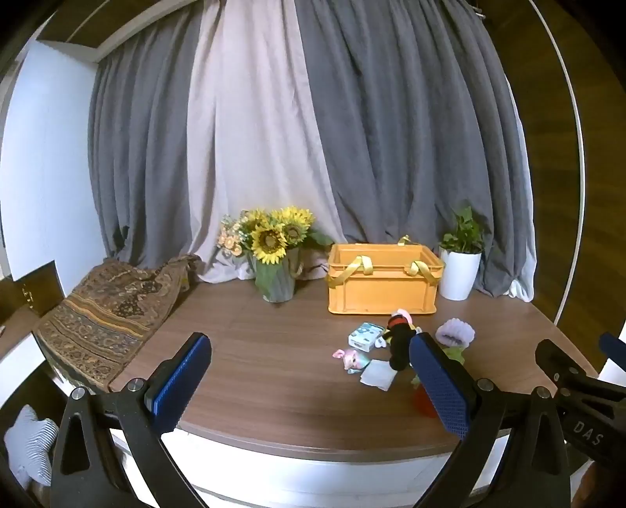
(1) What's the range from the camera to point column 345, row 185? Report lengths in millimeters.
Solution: 728 millimeters, roughly.
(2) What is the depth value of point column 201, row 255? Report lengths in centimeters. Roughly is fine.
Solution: I'd estimate 84 centimeters.
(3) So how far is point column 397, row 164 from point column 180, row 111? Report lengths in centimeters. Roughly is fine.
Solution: Roughly 77 centimeters in a straight line.
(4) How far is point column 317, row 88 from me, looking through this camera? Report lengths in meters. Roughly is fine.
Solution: Around 0.63 meters.
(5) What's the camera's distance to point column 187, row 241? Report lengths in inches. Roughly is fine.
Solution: Somewhere near 34 inches.
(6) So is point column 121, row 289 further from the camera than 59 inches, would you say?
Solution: no
